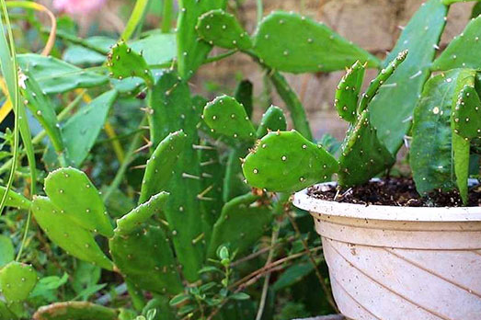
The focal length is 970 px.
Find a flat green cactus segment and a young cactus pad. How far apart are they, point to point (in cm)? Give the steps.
Flat green cactus segment: pixel (406, 75), depth ≈ 97.1 cm
Young cactus pad: pixel (304, 45), depth ≈ 100.4 cm
Offset across the image ≈ 10.7 cm
Depth offset = 100.4 - 97.1 = 3.3 cm
Straight-line distance = √(offset across the image² + depth offset²) = √(10.7² + 3.3²) = 11.2 cm
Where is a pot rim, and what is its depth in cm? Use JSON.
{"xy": [405, 211], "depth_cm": 77.9}
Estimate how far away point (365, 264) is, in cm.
82.1
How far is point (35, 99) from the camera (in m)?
0.93
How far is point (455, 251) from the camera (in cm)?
79.3
